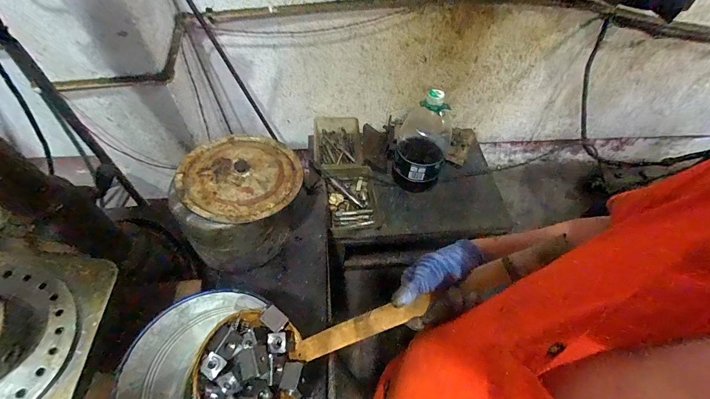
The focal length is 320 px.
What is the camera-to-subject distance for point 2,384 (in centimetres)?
37.2

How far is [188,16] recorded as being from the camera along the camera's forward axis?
97.9 centimetres

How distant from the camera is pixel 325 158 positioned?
1.191 m

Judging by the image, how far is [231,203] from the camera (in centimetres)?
63.9

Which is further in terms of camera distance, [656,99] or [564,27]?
[656,99]

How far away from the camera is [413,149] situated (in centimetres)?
108.2

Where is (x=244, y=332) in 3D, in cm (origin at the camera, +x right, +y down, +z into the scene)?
(-14.7, 17.8, 42.4)

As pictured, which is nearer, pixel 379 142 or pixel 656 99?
pixel 379 142

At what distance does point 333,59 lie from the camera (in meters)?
1.205

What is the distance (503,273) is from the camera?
36.3cm

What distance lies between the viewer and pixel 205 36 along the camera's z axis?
3.427ft

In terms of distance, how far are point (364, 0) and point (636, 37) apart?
110.0 cm

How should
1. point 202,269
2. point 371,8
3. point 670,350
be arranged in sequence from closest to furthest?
1. point 670,350
2. point 202,269
3. point 371,8

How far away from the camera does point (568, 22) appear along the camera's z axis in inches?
45.87

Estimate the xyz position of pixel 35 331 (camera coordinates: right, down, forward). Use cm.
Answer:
(-41.2, 17.0, 40.5)

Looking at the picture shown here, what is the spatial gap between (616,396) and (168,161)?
4.344ft

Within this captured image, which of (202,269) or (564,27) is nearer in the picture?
(202,269)

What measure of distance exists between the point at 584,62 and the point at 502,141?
0.475 meters

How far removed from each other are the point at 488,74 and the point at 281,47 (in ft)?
2.746

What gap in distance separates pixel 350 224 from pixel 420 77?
704 millimetres

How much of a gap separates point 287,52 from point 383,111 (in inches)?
18.86

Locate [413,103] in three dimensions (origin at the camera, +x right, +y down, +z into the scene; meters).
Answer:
(0.258, -0.424, 1.430)

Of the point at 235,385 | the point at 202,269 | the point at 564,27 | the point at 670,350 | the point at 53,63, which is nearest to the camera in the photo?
the point at 670,350
